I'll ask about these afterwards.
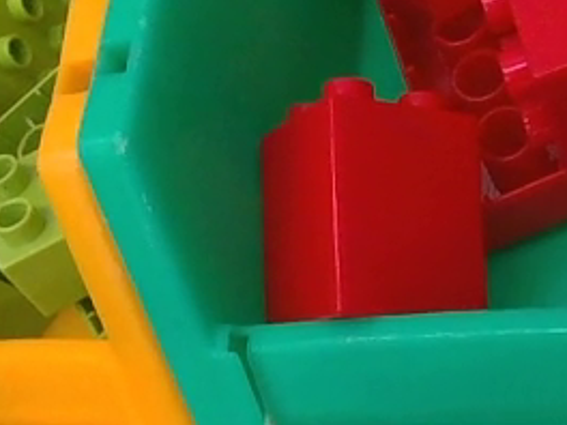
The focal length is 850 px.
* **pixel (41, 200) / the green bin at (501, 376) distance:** 112 mm
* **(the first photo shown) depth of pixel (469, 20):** 186 mm
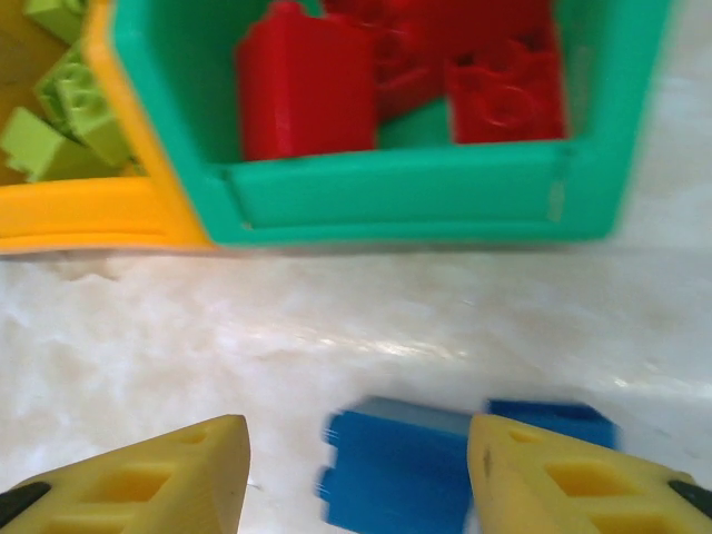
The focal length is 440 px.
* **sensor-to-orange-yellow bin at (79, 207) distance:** 156 mm
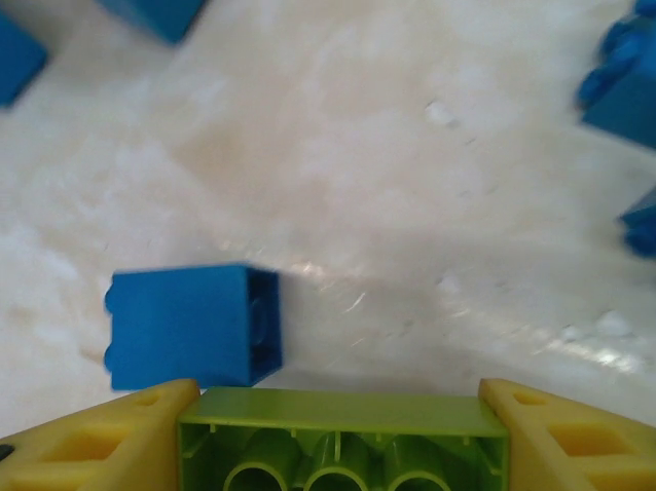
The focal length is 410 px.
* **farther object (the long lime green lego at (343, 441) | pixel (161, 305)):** pixel (161, 305)
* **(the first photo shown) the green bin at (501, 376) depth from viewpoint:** 135 mm
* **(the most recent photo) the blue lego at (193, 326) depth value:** 103 mm
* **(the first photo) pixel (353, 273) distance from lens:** 144 mm
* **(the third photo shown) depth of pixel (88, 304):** 143 mm
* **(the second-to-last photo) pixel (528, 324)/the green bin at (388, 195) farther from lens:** pixel (528, 324)
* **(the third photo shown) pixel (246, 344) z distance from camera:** 101 mm
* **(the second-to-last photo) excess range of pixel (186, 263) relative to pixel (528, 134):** 62 mm
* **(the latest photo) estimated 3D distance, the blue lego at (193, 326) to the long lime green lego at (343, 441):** 49 mm
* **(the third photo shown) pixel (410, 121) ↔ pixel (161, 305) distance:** 94 mm
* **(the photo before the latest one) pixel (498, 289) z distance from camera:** 147 mm
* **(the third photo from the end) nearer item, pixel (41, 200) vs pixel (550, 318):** pixel (550, 318)
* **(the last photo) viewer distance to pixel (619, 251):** 118 mm
